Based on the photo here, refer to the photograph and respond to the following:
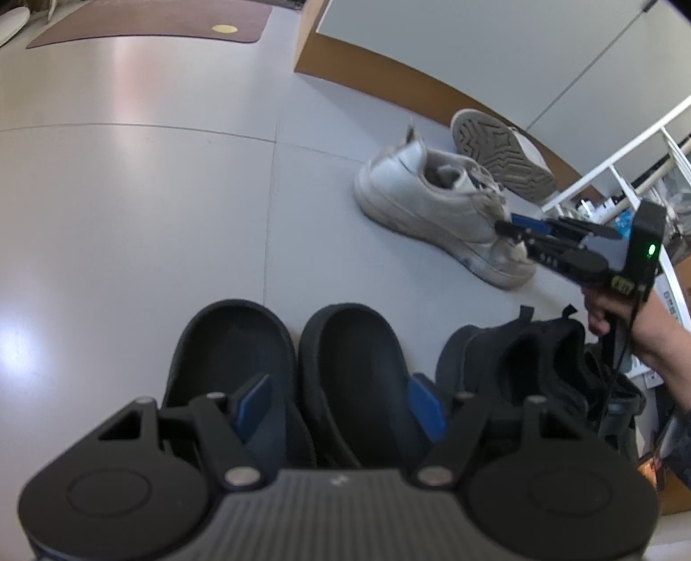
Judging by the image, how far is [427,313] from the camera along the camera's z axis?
14.03 inches

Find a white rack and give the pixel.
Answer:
(608, 166)

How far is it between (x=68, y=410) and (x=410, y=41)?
660mm

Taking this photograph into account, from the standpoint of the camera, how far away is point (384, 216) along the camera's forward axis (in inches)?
14.57

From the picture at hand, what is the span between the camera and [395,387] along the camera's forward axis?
0.260m

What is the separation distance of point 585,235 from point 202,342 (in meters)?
0.371

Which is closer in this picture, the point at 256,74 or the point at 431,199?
the point at 431,199

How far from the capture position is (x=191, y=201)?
303mm

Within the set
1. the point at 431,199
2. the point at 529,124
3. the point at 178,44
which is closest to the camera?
the point at 431,199

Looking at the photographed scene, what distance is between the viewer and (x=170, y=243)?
27.4 centimetres

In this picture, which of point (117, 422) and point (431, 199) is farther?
point (431, 199)

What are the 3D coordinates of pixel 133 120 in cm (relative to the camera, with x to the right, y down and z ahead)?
(-26.9, -21.1, 32.1)

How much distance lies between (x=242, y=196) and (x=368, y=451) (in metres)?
0.275

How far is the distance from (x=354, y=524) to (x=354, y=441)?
0.204 metres

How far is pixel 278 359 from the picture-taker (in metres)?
0.228

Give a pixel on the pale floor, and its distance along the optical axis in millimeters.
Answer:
(120,210), 266 millimeters

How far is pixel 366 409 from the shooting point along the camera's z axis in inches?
9.83

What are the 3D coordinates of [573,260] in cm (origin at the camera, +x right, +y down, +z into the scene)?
(20.5, -2.2, 24.4)

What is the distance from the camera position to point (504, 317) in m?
0.414
